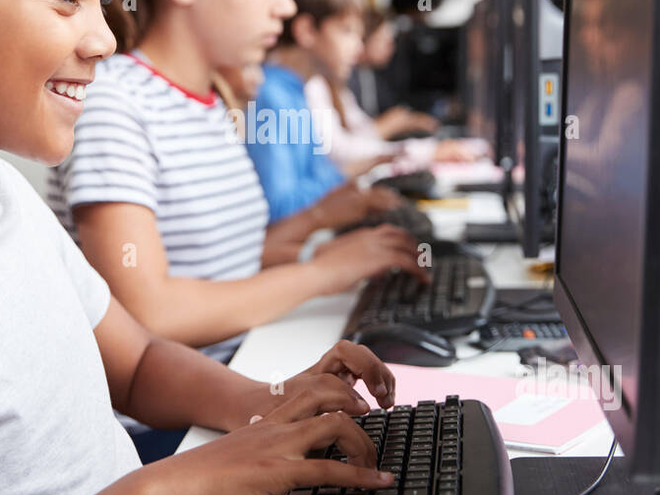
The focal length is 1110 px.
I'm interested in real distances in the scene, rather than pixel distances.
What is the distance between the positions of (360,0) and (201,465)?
332 cm

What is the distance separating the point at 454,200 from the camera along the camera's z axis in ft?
9.37

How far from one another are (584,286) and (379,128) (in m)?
3.70

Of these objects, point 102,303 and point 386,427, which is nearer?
point 386,427

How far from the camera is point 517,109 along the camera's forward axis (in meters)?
1.75

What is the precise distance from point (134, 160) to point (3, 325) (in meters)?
0.62

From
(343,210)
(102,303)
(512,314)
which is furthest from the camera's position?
(343,210)

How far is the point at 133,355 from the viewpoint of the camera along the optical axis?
3.68ft

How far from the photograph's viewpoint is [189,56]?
1668mm

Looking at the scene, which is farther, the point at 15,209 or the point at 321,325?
the point at 321,325

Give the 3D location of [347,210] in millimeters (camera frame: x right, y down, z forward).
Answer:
(32, -69, 2056)

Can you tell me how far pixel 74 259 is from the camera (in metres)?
1.03

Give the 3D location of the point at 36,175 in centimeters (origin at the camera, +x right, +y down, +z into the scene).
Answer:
(-47, -12, 178)

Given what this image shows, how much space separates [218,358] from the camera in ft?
4.80

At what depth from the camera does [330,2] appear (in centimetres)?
360

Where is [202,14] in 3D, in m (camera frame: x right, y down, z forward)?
(-0.19, -0.35, 1.66)

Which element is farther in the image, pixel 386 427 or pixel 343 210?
pixel 343 210

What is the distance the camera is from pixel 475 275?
1.61m

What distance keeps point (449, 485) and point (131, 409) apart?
459 millimetres

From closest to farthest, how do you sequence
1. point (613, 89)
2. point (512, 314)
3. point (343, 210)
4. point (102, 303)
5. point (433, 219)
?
point (613, 89) → point (102, 303) → point (512, 314) → point (343, 210) → point (433, 219)

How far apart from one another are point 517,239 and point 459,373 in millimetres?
993

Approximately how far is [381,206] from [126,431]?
3.43 feet

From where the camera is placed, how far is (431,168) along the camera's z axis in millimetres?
3430
